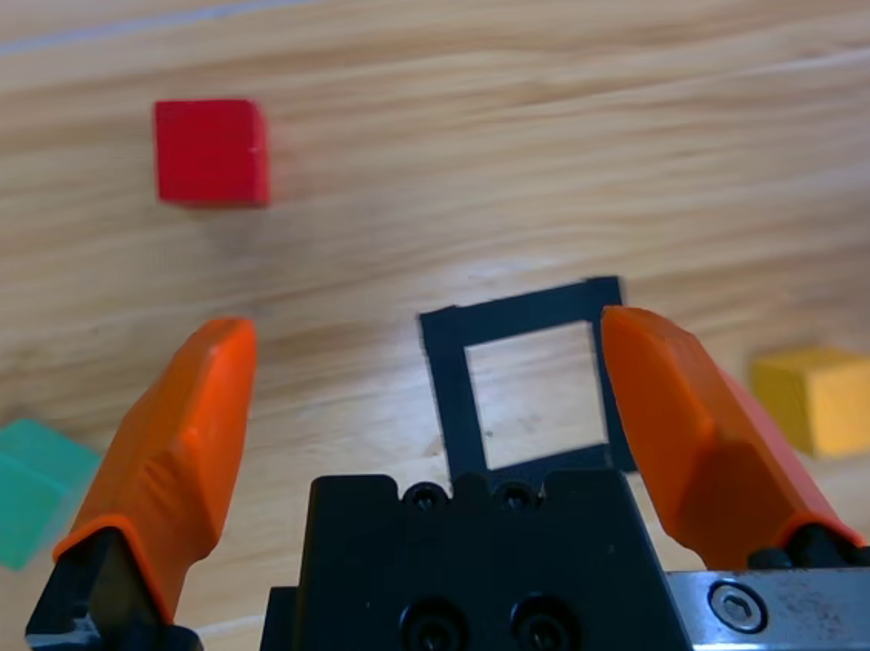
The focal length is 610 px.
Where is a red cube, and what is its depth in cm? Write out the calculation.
Position in the image: (211, 151)
Opposite edges: (155, 156), (266, 152)
Apparent span = √((266 − 155)² + (156 − 152)²) = 111 px
True span ≈ 4.1 cm
Depth = focal length × true span / apparent span = 610 × 4.1 / 111 = 22.5 cm
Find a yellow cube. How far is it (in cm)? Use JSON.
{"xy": [823, 396], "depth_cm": 26.6}
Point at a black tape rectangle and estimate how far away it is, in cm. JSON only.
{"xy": [442, 390], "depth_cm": 28.7}
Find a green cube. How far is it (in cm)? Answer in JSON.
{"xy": [10, 490], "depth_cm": 23.7}
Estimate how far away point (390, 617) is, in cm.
6.4
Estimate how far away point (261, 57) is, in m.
0.27
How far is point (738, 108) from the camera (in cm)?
28.2
